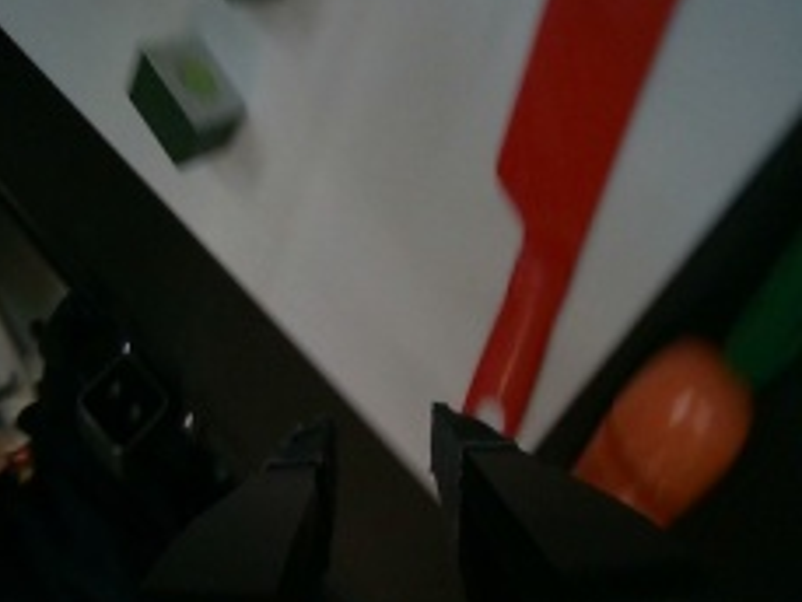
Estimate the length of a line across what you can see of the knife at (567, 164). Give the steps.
Physical size ≈ 3.9 cm
Endpoints: (502, 140), (607, 179)
Size in the image = √((607 - 502)² + (179 - 140)²) = 112 px
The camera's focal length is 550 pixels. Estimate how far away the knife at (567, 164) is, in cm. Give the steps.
Depth = focal length · physical size / size in the image = 550 · 3.9 / 112 = 19.2 cm
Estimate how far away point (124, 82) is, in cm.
29.6
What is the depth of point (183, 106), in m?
0.23
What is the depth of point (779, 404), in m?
0.19
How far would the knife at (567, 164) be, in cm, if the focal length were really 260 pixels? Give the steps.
Depth = focal length · physical size / size in the image = 260 · 3.9 / 112 = 9.1 cm
